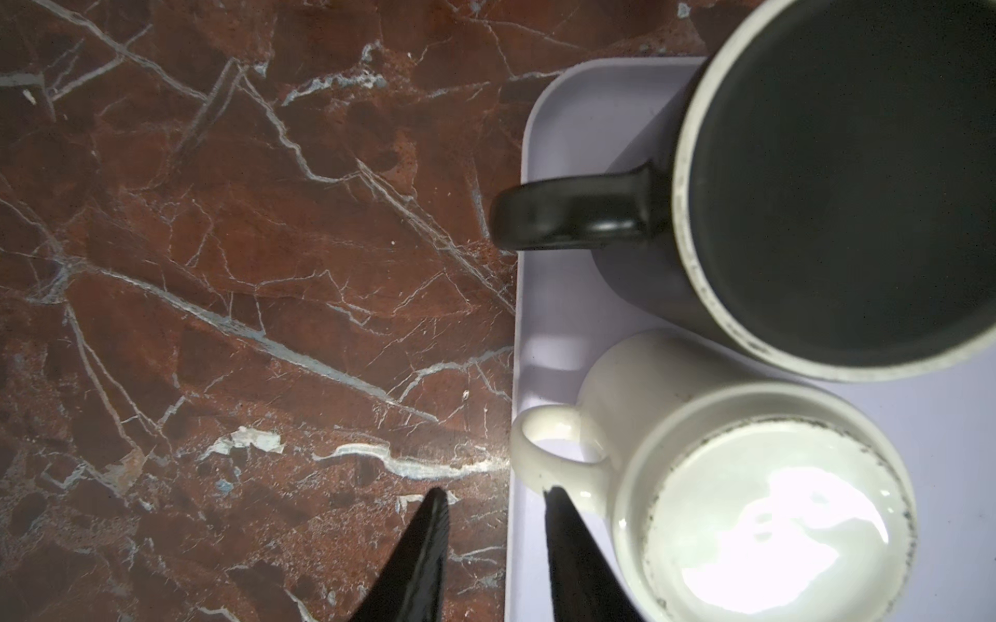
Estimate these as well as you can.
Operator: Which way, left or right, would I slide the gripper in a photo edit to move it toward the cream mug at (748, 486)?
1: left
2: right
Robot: 2: right
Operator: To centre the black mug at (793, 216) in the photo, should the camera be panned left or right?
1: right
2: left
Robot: 1: right
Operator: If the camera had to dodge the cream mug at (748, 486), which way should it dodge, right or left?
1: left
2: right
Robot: 1: left
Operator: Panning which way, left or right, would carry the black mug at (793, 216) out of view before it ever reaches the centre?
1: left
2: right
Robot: 1: left
